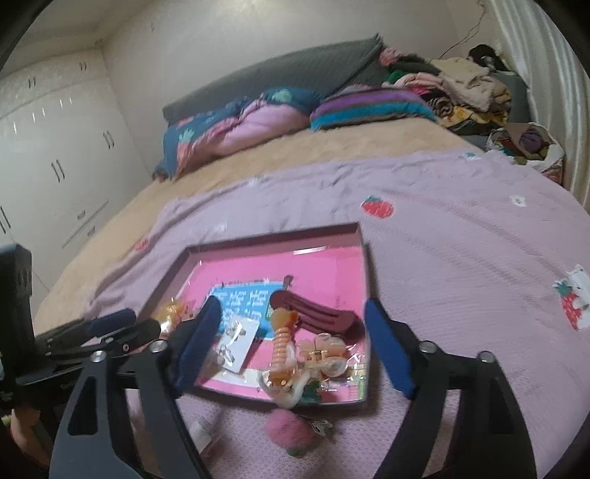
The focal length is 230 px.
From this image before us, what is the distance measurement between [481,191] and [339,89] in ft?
5.50

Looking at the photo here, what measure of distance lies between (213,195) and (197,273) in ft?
1.02

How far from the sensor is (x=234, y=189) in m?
0.61

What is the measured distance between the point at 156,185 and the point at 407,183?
1.55 m

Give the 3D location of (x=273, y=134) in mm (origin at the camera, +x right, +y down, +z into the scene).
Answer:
(-117, -579, 1155)

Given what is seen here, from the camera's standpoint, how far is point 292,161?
0.73 m

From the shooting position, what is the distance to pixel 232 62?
1625mm

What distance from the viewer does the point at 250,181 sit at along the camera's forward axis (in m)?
0.63

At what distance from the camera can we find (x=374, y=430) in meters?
0.12

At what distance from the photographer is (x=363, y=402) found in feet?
0.41

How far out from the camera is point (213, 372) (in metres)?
0.20

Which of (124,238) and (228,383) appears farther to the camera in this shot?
(124,238)

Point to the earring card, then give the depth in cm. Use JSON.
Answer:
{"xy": [235, 341], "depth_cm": 22.4}

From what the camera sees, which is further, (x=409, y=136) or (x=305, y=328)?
(x=409, y=136)

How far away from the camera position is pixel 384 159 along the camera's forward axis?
0.52 metres

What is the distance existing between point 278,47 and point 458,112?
5.225ft

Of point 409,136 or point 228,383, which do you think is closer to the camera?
point 228,383

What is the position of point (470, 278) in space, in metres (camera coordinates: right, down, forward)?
(0.199, 0.043, 0.199)
